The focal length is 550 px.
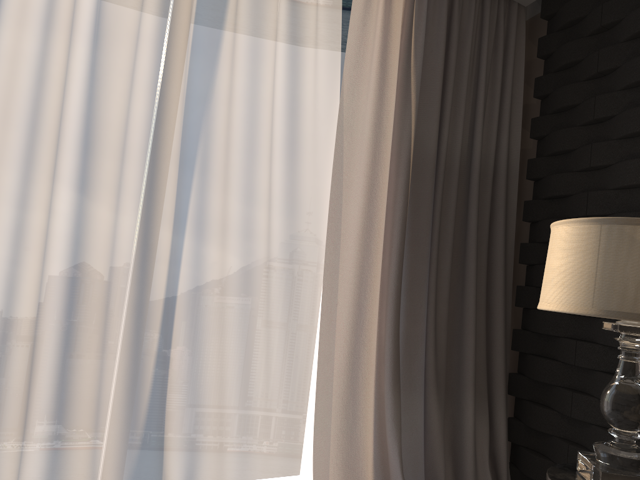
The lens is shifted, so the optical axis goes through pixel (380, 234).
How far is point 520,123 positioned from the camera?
271cm

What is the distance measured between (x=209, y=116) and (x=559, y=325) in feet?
5.24

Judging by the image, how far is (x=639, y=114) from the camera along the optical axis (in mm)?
2038

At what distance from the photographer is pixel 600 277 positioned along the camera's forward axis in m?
1.23

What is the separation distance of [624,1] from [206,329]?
6.72 ft

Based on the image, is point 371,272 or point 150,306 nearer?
point 150,306

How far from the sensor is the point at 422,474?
2226mm

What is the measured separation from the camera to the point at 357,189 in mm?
2228

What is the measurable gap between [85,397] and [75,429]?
3.8 inches

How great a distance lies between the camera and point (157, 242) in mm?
1786

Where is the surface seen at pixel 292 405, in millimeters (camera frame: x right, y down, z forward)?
(-336, 656, 2105)

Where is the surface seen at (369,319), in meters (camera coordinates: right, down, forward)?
(-0.05, 0.33, 2.16)

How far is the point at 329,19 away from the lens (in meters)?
2.22

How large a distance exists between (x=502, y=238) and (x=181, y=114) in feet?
4.90

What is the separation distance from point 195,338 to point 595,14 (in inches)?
81.2

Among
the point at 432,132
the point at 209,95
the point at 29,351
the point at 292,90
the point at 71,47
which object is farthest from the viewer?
the point at 432,132

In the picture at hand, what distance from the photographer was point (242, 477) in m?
1.99

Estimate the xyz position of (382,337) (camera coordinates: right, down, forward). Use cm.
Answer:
(1, 42, 226)

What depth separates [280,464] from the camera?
2.08 meters

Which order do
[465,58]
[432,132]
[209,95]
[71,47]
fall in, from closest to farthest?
[71,47] → [209,95] → [432,132] → [465,58]

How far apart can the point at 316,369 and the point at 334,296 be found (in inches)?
11.5

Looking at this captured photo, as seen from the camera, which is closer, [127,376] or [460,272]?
[127,376]

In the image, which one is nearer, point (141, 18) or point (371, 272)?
point (141, 18)
